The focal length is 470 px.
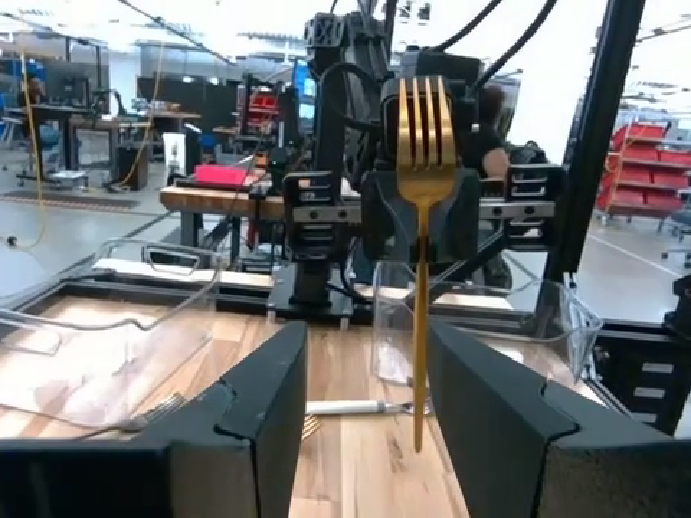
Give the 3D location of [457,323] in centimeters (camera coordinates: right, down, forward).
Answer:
(16.7, 9.7, 70.8)

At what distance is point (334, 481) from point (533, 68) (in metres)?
4.53

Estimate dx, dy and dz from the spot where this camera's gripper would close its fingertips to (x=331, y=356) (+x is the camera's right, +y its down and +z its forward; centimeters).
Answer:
(-2.5, 10.5, 48.9)

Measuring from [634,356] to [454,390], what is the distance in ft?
2.53

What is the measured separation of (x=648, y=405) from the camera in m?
0.73

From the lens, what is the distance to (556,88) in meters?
4.14

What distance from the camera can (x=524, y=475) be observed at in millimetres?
65

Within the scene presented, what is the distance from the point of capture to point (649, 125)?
195.33 inches

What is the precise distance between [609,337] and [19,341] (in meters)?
0.76

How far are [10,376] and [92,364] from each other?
0.279 ft

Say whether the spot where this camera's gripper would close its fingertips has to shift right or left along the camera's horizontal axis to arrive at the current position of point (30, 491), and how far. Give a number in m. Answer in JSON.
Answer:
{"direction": "left", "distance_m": 0.030}

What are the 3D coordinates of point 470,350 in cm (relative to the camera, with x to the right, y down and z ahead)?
(2.3, 1.7, 8.9)

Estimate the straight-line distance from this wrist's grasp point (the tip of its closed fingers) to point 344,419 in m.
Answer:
0.39

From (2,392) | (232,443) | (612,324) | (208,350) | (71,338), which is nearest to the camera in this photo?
(232,443)

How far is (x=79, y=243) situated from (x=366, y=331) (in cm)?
351.5

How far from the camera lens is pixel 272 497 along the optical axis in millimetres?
68

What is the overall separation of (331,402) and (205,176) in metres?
1.53

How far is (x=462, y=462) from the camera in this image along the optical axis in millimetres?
87

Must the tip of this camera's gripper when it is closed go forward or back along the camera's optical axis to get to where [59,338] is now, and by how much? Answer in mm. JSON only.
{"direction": "forward", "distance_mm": 274}

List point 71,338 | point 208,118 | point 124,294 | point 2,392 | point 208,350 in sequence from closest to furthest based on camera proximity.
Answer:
point 71,338
point 2,392
point 208,350
point 124,294
point 208,118

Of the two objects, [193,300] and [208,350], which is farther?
[208,350]

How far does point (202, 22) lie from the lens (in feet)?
15.22

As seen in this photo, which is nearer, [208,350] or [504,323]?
[208,350]

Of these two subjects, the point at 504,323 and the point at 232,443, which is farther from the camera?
the point at 504,323

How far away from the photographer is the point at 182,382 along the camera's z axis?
50.2cm

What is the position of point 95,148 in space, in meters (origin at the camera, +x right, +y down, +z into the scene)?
(-2.898, -1.276, 5.293)

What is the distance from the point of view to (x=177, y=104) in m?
4.89
